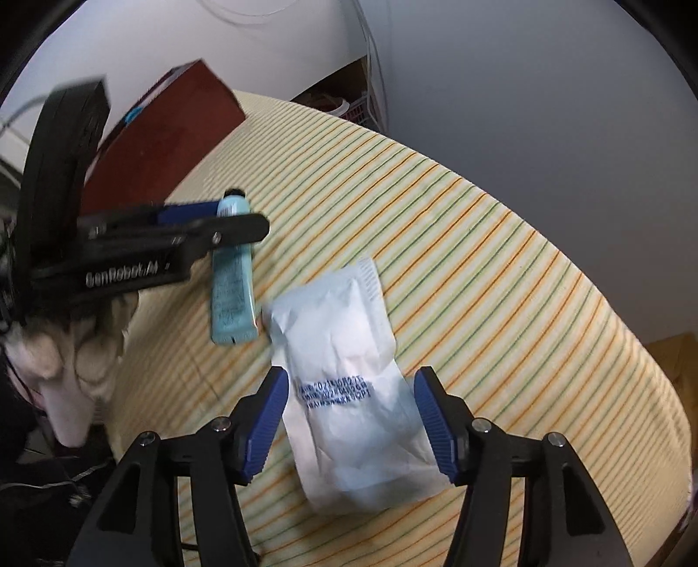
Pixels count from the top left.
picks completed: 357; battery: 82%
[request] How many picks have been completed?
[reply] 357 picks
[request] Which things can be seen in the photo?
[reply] A white packet, a light blue tube, a dark red object, black grippers and a striped cloth.
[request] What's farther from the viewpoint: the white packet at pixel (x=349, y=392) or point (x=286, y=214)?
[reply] point (x=286, y=214)
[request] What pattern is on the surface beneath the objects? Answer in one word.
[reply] Stripes
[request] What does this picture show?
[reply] A gripper's two jaws are on either side of a white packet on a striped surface, while another gripper at the left is by a light blue tube.
